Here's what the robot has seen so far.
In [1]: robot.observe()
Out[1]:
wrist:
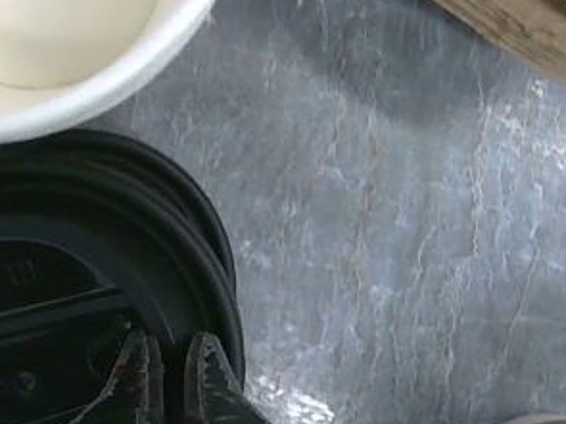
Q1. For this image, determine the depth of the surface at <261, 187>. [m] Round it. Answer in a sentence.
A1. As far as I can tell, the surface at <261, 187> is 0.22 m from the camera.

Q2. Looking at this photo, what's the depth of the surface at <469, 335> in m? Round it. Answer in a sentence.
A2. The distance from the camera to the surface at <469, 335> is 0.23 m.

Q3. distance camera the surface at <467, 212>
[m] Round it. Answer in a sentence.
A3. The surface at <467, 212> lies at roughly 0.23 m from the camera.

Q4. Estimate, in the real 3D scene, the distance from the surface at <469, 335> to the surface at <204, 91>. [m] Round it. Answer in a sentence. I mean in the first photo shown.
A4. The surface at <469, 335> and the surface at <204, 91> are 0.11 m apart.

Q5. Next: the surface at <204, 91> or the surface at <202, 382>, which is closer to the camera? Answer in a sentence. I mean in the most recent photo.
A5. Looking at the surface at <204, 91> and the surface at <202, 382>, the camera sits closer to the surface at <202, 382>.

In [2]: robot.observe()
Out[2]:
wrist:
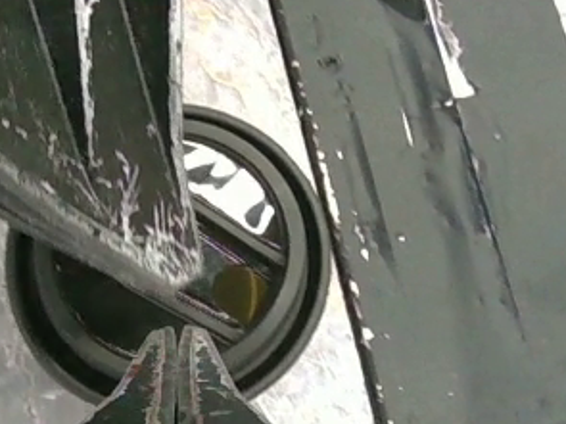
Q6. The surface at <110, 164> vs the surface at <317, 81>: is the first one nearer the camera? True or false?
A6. true

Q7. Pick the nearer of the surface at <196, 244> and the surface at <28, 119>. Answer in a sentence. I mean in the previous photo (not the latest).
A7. Of the surface at <196, 244> and the surface at <28, 119>, the shallower in depth is the surface at <28, 119>.

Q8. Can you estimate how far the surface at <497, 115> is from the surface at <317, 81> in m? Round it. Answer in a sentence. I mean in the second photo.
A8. distance from the surface at <317, 81> to the surface at <497, 115> is roughly 0.07 m

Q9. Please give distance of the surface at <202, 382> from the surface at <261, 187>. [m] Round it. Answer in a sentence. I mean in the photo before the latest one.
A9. Between the surface at <202, 382> and the surface at <261, 187>, the distance is 0.11 m.

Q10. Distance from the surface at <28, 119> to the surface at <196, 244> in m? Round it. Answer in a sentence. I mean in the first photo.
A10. As the crow flies, the surface at <196, 244> to the surface at <28, 119> is 0.07 m.

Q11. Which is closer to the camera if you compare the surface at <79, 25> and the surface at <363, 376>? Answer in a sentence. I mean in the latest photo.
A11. Of the surface at <79, 25> and the surface at <363, 376>, the camera is closer to the surface at <79, 25>.

